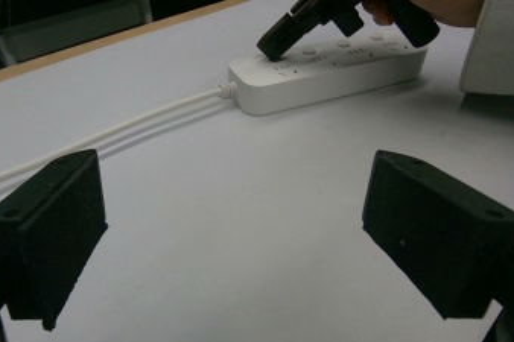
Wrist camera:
Q: Please tell me how long the socket at pixel (339, 67) is. In cm, please.
A: 19.6
